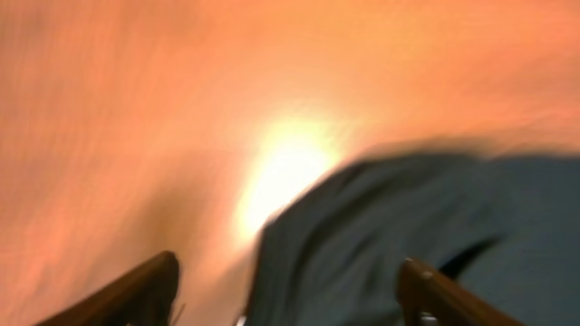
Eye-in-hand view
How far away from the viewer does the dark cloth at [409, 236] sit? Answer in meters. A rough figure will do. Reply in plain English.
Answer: Seen from the camera, the dark cloth at [409, 236] lies at a depth of 0.25 m.
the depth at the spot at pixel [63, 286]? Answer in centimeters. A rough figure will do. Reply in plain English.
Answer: The spot at pixel [63, 286] lies at roughly 20 cm from the camera.
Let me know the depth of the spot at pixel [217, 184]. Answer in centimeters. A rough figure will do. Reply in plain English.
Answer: The spot at pixel [217, 184] appears at a camera distance of 23 cm.
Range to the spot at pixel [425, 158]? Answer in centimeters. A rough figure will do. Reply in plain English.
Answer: From where the picture was taken, the spot at pixel [425, 158] is about 26 cm away.
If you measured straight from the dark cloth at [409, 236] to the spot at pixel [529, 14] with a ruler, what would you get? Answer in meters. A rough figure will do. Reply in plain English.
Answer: The direct distance between the dark cloth at [409, 236] and the spot at pixel [529, 14] works out to 0.27 m.
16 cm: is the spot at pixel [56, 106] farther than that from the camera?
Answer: yes
